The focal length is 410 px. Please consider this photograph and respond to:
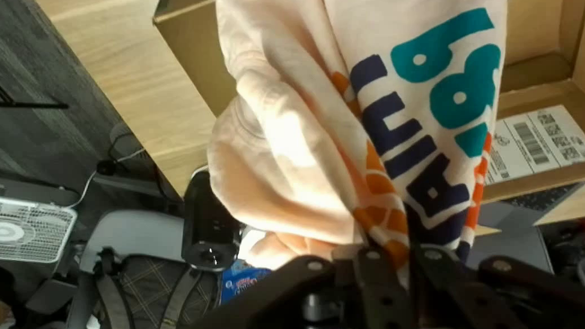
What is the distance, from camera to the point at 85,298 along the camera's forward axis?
1.39 metres

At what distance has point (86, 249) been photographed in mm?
1350

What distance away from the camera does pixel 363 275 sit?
113 mm

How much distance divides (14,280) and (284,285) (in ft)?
9.39

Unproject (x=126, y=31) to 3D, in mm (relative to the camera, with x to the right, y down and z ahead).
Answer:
(-244, -195, 624)

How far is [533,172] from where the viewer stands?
52.1cm

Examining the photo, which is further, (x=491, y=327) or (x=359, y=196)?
(x=359, y=196)

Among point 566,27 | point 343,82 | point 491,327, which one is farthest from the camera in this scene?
point 566,27

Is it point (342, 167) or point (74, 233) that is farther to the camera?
point (74, 233)

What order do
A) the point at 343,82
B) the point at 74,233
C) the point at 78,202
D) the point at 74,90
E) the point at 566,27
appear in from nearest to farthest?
the point at 343,82 → the point at 566,27 → the point at 74,90 → the point at 78,202 → the point at 74,233

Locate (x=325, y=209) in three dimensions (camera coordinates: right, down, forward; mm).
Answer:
(12, 17, 154)

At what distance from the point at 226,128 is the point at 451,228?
0.10 m

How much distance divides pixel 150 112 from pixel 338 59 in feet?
2.02

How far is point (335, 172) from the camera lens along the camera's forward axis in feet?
0.49

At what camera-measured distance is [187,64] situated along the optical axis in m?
0.37

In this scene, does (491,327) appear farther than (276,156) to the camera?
No

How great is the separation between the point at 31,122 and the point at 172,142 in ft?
3.94

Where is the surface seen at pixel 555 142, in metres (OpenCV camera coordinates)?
(0.348, -0.029, 0.538)

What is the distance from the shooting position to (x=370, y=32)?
0.17 m

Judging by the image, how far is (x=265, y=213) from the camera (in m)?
0.16

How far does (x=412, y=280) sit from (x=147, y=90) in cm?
65.5

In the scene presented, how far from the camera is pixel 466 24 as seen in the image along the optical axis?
0.17m

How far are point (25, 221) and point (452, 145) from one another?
2178 millimetres
